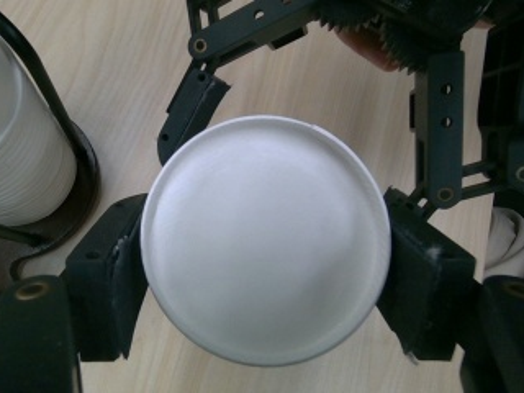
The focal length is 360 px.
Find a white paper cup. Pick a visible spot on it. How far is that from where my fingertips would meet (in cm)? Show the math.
Where the fingertips would meet: at (252, 217), depth ≈ 11.2 cm
White paper cup: at (266, 233), depth ≈ 8.5 cm
Ahead = object depth - fingertip depth = 8.5 - 11.2 = -2.7 cm
Right of the fingertips ≈ 0.1 cm
Down from the fingertips ≈ 0.2 cm
Straight-line distance = √(ahead² + right² + down²) = √((-2.7)² + 0.1² + 0.2²) = 2.7 cm
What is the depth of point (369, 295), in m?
0.081
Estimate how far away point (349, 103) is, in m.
0.299
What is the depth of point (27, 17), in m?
0.271
